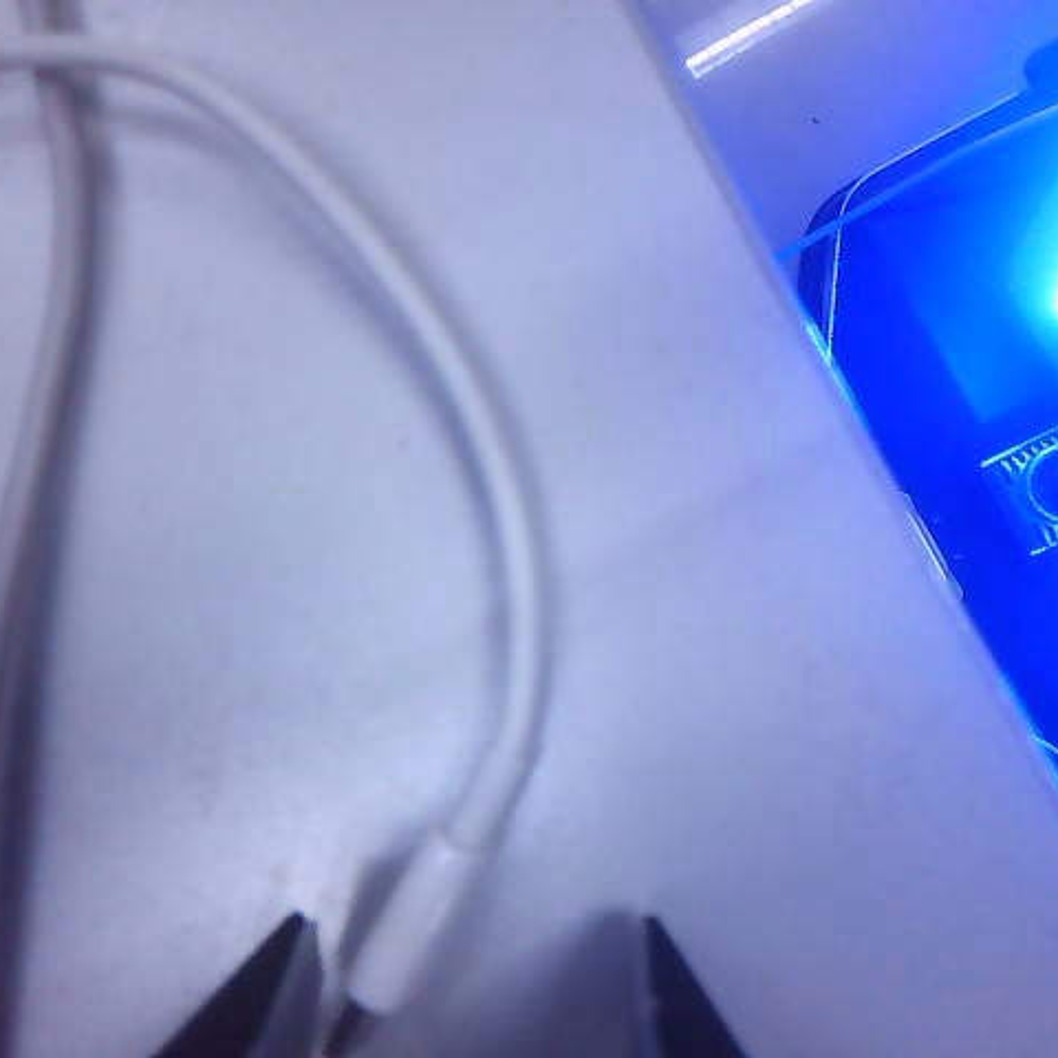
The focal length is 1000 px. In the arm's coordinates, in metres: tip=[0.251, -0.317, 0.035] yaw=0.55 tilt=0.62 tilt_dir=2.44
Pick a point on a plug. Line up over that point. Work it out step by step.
Plug: at (408, 922)
Going straight down, the gripper lands at: (514, 888)
Offset right in the picture ≈ -0.010 m
Offset up in the picture ≈ -0.003 m
Picture right, in the arm's axes = (cos(yaw), sin(yaw)) = (cos(0.55), sin(0.55)) = (0.853, 0.523)
Picture up, in the arm's axes = (-sin(yaw), cos(yaw)) = (-0.523, 0.853)
Move = offset right · picture right + offset up · picture up = -0.010 · (0.853, 0.523) + (-0.003) · (-0.523, 0.853) = (-0.007, -0.008) m
New position = tip + move = (0.251, -0.317) + (-0.007, -0.008) = (0.244, -0.325) m
Distance to move = √((-0.007)² + (-0.008)²) = 0.011 m
Lined up before moving (within 0.02 m)? 0.011 < 0.02, so yes
